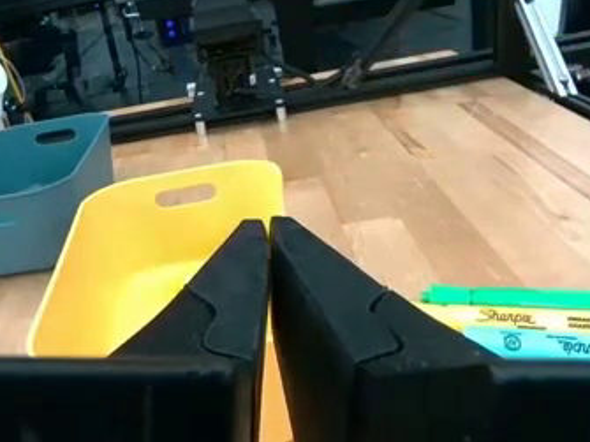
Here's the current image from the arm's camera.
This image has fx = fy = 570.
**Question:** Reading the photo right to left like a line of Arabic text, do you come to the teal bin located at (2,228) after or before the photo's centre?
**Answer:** after

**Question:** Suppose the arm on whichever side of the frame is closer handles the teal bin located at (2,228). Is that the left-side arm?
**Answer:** yes

